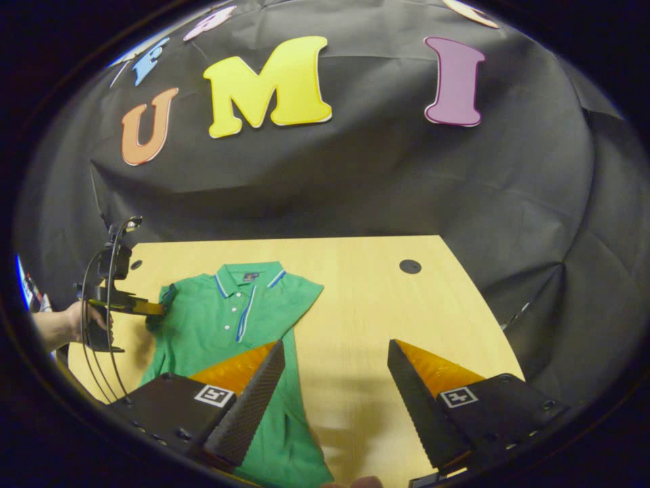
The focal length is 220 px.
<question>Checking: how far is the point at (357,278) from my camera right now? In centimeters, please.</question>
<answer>46.5</answer>
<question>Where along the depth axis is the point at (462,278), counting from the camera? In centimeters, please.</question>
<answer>43.3</answer>
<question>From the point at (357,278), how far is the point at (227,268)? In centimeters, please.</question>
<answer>31.5</answer>
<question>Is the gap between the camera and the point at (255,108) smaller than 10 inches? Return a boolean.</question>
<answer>false</answer>
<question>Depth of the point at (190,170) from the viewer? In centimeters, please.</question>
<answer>53.7</answer>
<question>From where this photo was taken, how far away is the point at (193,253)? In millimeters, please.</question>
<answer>573</answer>
